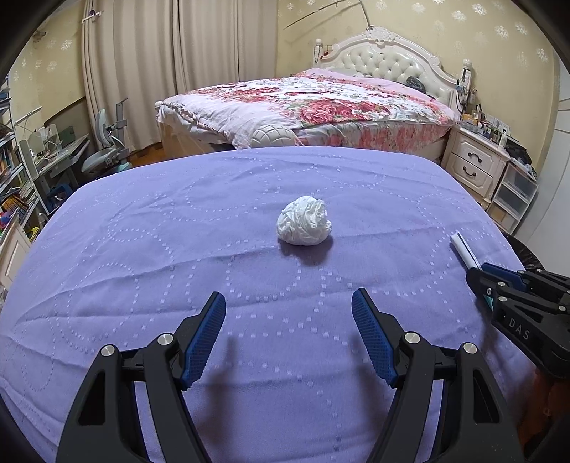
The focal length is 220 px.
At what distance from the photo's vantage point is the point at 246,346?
0.403 ft

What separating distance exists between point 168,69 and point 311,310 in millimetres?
2772

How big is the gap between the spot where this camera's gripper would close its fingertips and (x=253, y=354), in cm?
4.2

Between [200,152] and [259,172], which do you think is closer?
[259,172]

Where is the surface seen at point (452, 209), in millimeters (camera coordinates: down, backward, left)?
(-39, -222, -212)

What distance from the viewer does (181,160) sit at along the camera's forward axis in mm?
323

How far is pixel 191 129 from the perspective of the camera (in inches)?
26.95

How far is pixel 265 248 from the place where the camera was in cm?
18.1

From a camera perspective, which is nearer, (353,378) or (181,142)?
(353,378)

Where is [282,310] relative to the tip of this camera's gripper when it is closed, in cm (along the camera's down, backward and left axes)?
(1.3, -1.1, 0.4)

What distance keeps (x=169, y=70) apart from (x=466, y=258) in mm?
2818

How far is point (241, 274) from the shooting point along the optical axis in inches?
6.40

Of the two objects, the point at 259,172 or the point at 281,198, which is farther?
the point at 259,172

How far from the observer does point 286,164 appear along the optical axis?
0.939 ft

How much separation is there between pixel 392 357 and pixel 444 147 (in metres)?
1.94

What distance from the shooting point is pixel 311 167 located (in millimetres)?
283

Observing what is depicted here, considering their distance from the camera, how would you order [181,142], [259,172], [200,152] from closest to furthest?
1. [259,172]
2. [200,152]
3. [181,142]

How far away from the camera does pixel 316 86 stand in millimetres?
1152

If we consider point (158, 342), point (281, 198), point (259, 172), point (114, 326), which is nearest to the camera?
point (158, 342)

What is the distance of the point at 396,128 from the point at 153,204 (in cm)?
86.7

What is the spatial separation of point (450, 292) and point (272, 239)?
0.539 feet

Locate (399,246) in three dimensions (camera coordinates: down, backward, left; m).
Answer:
(0.007, -0.181, -0.101)

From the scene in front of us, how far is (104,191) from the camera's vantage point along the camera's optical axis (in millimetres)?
277

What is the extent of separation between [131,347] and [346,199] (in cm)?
24.3

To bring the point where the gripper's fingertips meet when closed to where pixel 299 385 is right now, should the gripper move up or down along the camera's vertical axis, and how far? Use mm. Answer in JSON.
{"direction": "down", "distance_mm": 49}

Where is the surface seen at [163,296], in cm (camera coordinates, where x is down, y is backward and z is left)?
(4.4, -14.5, 9.6)

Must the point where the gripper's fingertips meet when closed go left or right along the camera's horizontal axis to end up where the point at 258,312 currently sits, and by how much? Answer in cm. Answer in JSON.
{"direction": "left", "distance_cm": 2.0}
